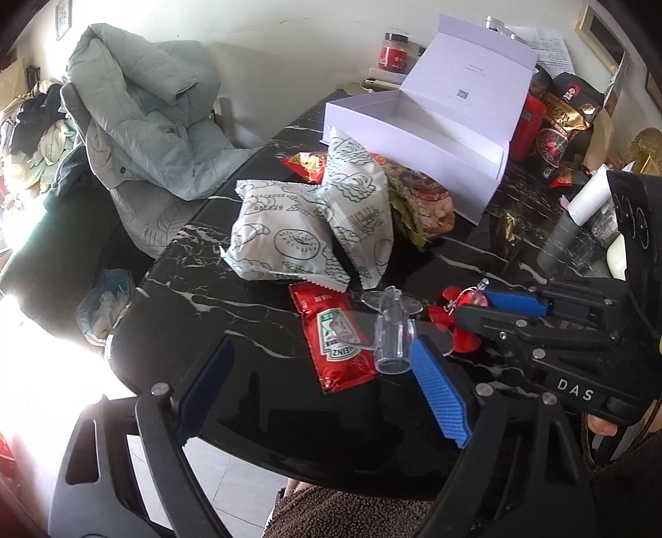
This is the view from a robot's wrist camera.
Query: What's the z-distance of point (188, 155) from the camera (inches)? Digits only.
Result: 23.9
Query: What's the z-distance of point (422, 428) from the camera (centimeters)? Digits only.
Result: 12.5
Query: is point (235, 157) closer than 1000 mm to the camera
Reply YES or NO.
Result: YES.
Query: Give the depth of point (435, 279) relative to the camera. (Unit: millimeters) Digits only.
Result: 193
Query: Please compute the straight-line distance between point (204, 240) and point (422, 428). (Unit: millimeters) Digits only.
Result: 217
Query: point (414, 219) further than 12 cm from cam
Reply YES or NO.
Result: YES.
